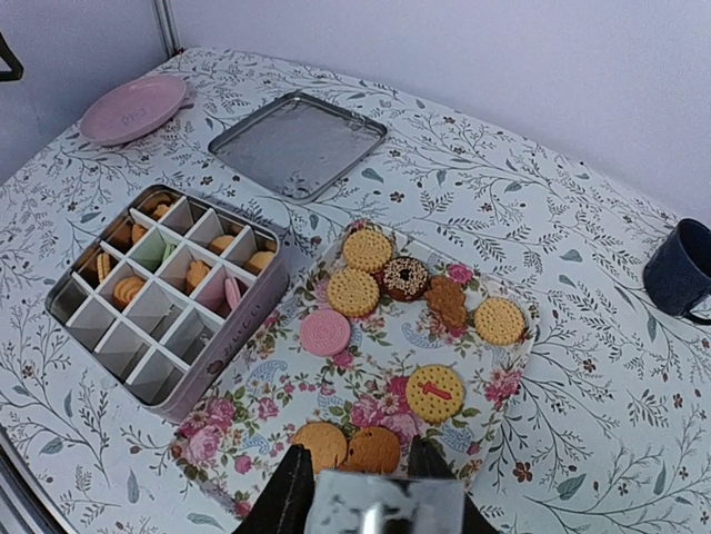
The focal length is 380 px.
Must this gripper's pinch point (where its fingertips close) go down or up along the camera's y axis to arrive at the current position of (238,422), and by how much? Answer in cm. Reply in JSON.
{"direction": "down", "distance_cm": 7.4}

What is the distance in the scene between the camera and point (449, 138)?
1.641ft

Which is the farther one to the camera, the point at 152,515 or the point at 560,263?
the point at 560,263

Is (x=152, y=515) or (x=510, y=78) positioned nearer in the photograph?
(x=152, y=515)

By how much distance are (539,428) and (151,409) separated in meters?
0.312

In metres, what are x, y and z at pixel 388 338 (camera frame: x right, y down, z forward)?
(0.027, 0.064, 0.325)

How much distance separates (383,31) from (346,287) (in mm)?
425

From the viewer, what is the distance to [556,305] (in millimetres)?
350

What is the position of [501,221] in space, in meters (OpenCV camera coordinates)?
(0.166, -0.049, 0.412)

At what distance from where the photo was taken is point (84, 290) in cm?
29.3

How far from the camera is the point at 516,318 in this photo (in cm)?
32.6

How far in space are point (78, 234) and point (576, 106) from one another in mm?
698

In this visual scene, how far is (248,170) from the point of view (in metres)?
0.445

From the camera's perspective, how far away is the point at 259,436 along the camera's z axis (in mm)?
271

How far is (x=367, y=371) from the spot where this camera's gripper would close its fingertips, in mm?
217

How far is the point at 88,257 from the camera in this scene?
30.7 centimetres

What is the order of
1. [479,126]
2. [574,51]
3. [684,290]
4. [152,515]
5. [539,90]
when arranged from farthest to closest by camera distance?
[479,126]
[539,90]
[574,51]
[684,290]
[152,515]

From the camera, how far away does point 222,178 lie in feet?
1.452

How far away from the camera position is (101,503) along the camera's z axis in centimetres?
22.5

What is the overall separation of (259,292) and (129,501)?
215mm

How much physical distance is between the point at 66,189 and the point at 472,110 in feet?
2.084

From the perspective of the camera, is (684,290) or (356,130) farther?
(356,130)

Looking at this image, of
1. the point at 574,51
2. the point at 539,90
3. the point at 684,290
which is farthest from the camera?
the point at 539,90

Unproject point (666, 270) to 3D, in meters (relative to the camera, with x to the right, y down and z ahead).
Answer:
(0.344, 0.007, 0.325)

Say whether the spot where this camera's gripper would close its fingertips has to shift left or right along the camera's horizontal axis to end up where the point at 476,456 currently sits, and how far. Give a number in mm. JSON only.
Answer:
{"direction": "right", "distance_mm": 92}

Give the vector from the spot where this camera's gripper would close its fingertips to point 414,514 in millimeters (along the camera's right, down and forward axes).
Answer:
(10, -4, -31)

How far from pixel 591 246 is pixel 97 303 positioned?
534 millimetres
